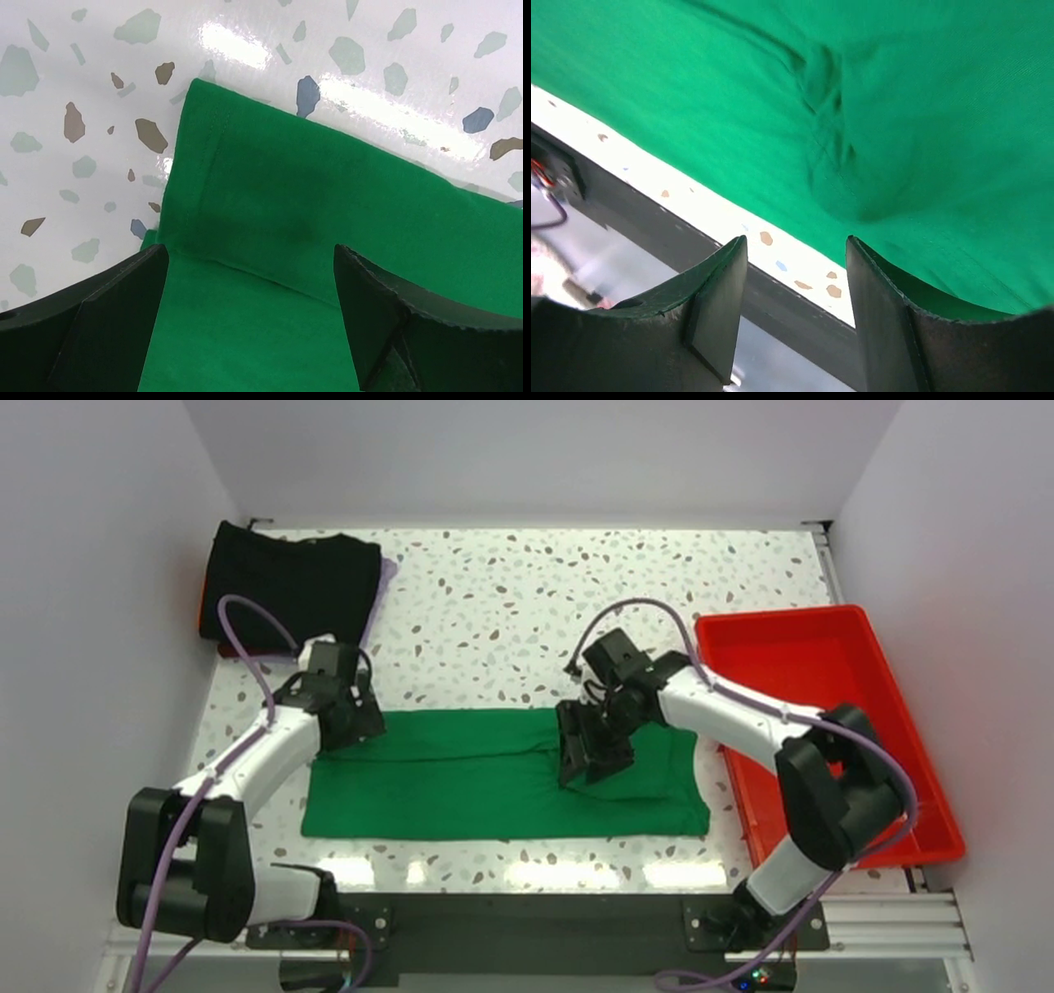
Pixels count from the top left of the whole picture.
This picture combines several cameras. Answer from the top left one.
Which side would I find the green cloth seen at (327, 205) on relative to my fingers, left or right?
A: right
B: left
A: right
Quick one: depth of the green cloth seen at (327, 205)?
A: 0.17 meters
B: 0.09 meters
A: 0.17 meters
